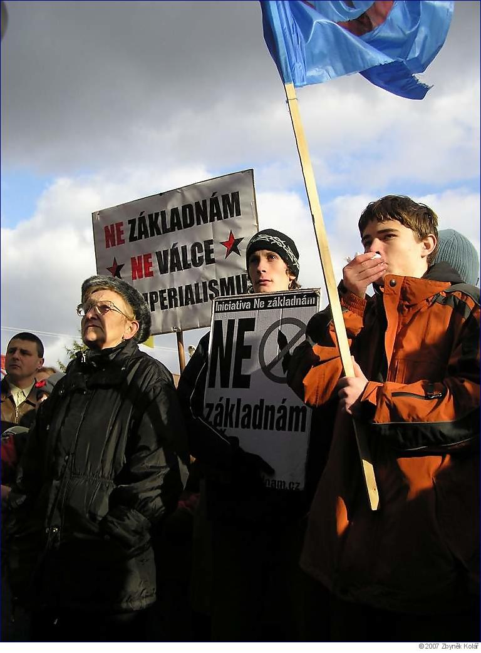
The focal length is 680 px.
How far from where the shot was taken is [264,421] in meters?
3.23

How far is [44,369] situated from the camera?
21.5 feet

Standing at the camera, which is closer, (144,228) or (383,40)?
(383,40)

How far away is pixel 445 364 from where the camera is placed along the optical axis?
2.38 metres

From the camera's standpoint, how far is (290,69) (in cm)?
271

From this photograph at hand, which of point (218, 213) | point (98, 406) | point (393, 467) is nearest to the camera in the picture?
point (393, 467)

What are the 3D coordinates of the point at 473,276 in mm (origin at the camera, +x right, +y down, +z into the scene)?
(1146, -246, 3350)

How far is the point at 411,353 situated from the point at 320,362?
1.20 ft

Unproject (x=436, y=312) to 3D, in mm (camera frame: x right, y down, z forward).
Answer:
(698, -49, 2424)

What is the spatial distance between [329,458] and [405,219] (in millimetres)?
993

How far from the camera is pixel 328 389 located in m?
2.60

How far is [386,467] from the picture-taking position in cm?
230

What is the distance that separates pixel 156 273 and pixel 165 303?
9.9 inches

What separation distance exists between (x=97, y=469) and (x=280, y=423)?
87 cm

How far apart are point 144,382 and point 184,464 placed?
45 cm

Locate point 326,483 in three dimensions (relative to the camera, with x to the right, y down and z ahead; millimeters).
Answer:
(310, 566, 2457)

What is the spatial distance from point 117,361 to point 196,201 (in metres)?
1.78

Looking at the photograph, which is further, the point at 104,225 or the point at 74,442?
the point at 104,225

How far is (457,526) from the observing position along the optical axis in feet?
6.96

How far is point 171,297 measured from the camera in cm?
493

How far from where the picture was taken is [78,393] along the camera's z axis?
3430mm

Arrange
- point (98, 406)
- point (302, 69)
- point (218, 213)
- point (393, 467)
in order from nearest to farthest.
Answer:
point (393, 467) → point (302, 69) → point (98, 406) → point (218, 213)

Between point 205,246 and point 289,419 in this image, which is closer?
point 289,419
